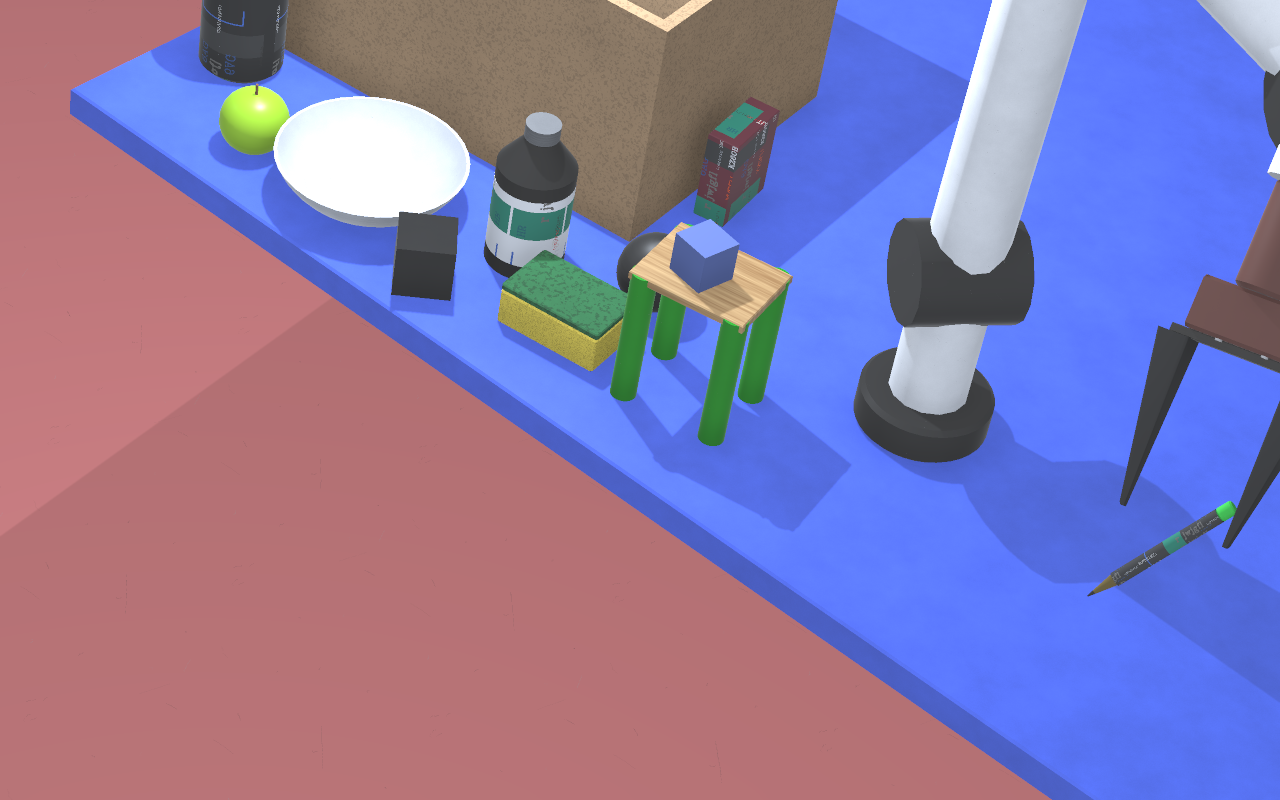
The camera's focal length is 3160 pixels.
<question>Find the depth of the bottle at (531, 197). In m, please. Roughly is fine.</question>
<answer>2.6</answer>
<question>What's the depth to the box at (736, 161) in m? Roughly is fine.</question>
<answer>2.7</answer>
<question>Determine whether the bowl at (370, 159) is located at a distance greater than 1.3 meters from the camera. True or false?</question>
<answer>true</answer>
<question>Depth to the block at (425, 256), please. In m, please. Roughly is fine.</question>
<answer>2.6</answer>
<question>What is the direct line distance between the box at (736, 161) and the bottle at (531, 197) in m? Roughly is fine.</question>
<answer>0.2</answer>
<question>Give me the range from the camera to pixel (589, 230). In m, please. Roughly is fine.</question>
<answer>2.7</answer>
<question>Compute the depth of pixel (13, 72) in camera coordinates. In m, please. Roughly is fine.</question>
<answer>4.2</answer>
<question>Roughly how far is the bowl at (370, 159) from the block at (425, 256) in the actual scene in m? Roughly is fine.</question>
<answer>0.2</answer>
